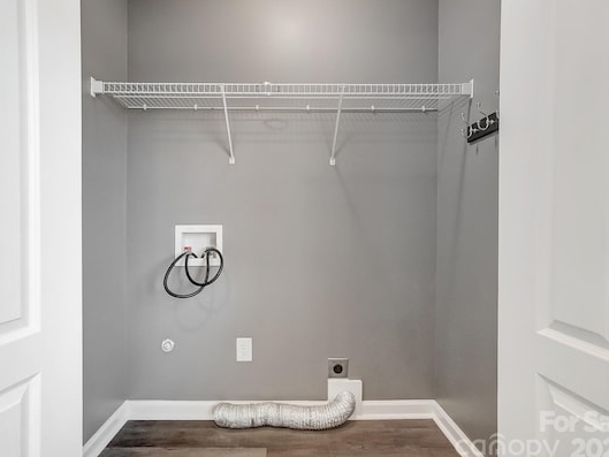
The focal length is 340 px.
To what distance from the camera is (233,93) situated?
1.71 m

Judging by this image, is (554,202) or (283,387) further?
(283,387)

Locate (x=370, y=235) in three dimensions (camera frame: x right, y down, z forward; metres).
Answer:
(0.37, 0.04, 1.97)

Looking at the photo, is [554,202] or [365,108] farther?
[365,108]

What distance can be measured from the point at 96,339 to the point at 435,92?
2.07 meters

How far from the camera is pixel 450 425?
1.76 m

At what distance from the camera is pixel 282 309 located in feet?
6.38

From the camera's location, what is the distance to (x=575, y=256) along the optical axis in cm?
67

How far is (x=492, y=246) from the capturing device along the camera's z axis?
4.86 feet

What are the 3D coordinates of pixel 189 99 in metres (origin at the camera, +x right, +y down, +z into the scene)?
(-0.64, -0.72, 1.87)

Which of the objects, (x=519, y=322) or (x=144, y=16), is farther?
(x=144, y=16)

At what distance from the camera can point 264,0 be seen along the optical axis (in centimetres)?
192

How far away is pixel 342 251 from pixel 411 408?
3.21 feet

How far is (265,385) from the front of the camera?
192 cm

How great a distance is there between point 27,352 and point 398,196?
1.77 meters

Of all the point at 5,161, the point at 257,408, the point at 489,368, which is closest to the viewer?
the point at 5,161

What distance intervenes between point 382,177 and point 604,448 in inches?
60.1

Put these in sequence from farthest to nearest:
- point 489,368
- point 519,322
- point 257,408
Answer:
point 257,408 > point 489,368 > point 519,322

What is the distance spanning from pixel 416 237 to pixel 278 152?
93 centimetres

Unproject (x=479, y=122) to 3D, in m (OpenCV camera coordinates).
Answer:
(0.75, -0.46, 1.51)

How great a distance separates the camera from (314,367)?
1938mm

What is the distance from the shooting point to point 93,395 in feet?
5.18

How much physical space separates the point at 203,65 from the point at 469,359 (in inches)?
81.5
